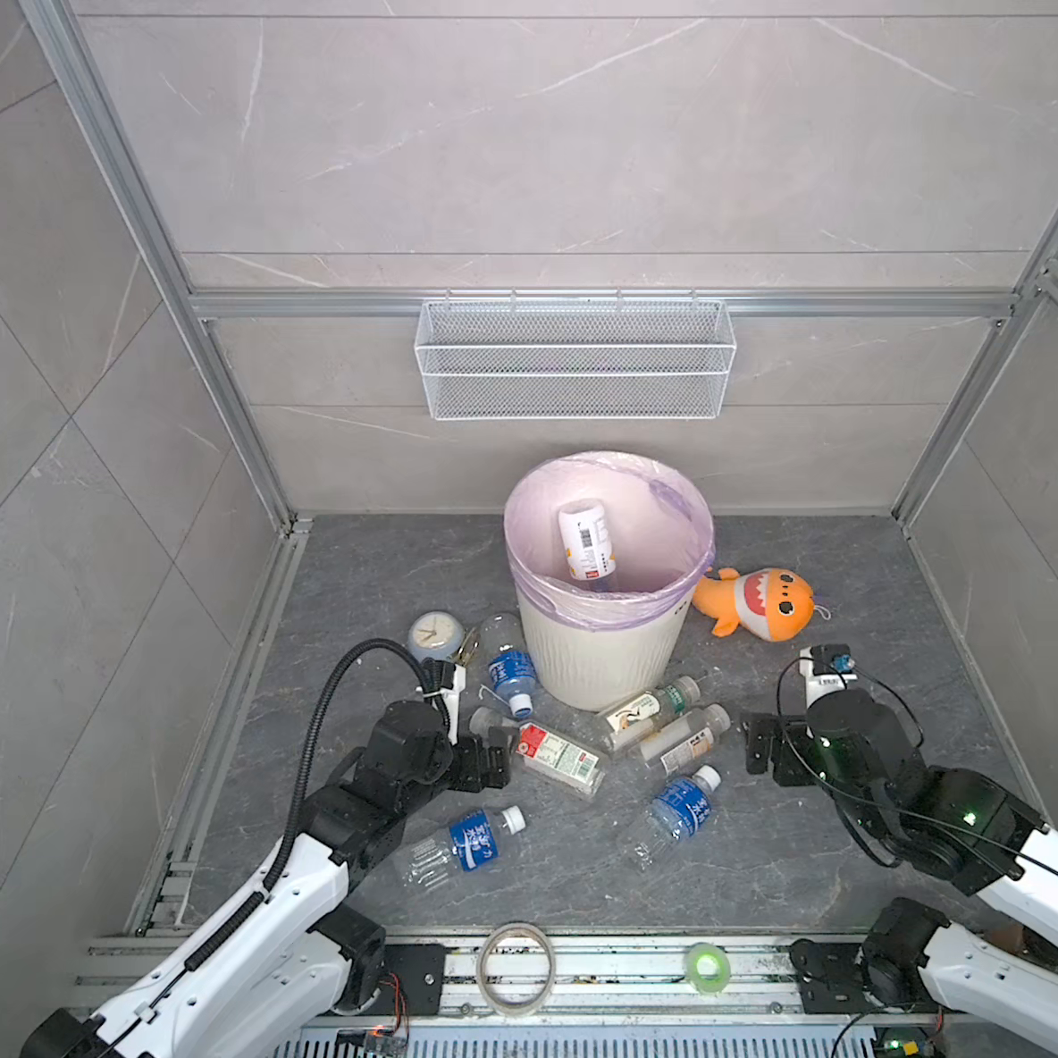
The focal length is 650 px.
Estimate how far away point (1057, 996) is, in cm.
55.3
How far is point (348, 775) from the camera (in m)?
0.63
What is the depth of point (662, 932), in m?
0.80
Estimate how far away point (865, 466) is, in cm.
118.1
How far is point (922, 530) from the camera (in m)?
1.24
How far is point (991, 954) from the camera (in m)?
0.61
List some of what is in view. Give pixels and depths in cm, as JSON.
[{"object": "cream ribbed trash bin", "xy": [611, 669], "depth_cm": 86.1}, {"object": "white wire mesh basket", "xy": [470, 373], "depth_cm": 101.3}, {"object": "orange shark plush toy", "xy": [773, 604], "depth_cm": 99.3}, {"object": "green tape roll", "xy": [709, 967], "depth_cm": 76.2}, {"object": "clear tape roll", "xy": [515, 965], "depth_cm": 77.8}, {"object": "pink bin liner bag", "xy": [661, 527], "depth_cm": 90.2}]
